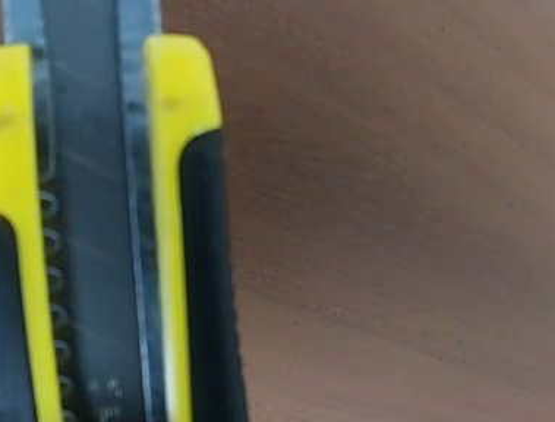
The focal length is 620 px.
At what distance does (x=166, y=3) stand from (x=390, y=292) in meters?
0.164

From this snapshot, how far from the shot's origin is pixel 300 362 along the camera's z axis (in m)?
0.267

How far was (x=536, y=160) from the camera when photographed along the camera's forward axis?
339 millimetres

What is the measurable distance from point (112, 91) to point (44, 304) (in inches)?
0.99

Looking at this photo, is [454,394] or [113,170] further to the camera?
[454,394]

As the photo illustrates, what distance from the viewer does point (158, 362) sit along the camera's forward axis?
0.222 feet

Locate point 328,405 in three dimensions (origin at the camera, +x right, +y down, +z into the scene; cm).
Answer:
(2.6, 8.9, 27.4)

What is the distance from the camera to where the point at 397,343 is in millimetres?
291

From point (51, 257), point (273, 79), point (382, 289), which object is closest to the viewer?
point (51, 257)

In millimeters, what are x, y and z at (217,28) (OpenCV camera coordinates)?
(-23, -74, 246)

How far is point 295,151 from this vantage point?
0.262 m

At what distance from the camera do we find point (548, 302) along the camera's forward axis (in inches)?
13.73

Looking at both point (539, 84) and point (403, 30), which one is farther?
point (539, 84)

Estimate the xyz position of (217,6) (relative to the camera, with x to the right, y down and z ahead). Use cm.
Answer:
(-2.3, -8.4, 24.5)

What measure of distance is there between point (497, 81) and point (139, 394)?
0.304 m

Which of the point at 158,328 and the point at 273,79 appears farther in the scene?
the point at 273,79

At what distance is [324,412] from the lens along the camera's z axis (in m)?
0.273

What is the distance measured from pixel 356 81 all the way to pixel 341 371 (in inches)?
5.17

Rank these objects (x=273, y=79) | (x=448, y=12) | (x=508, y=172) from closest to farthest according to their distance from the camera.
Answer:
(x=273, y=79), (x=448, y=12), (x=508, y=172)

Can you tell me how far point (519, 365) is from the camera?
338mm

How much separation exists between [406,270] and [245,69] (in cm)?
12.2

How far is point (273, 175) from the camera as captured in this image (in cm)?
25.8
